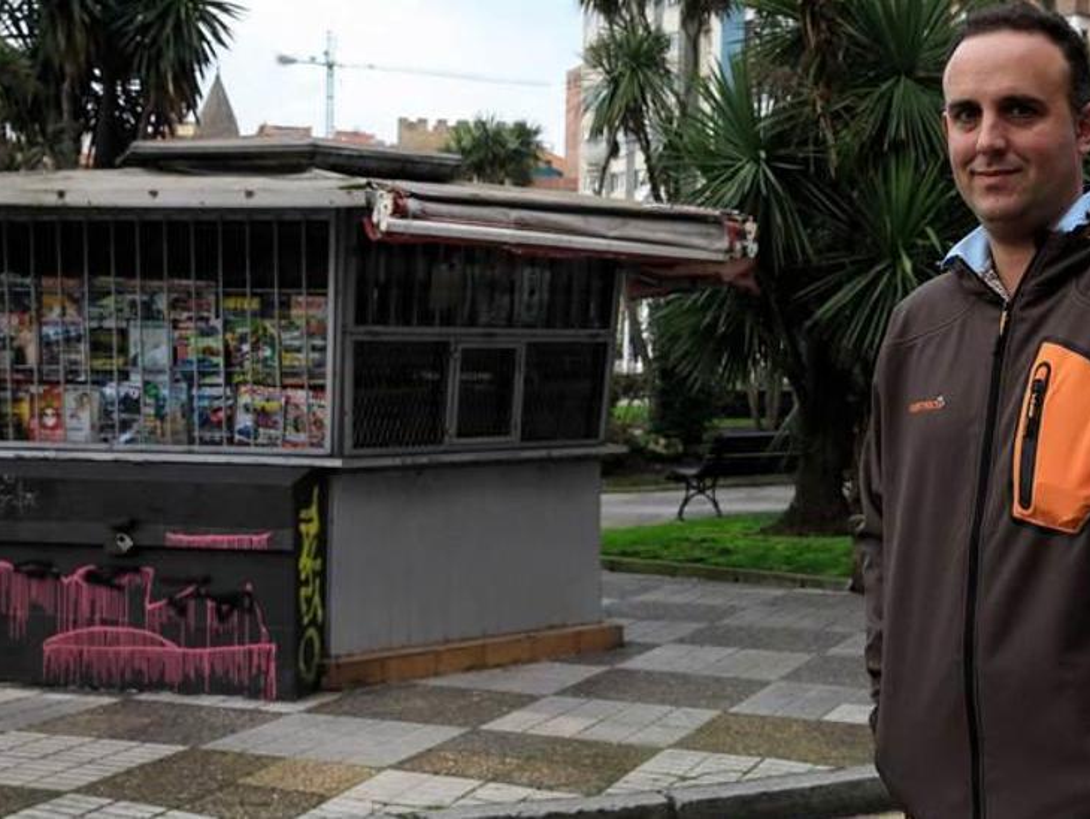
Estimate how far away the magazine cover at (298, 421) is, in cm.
859.4
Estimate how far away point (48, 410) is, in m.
8.953
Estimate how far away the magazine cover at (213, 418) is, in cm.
874.2
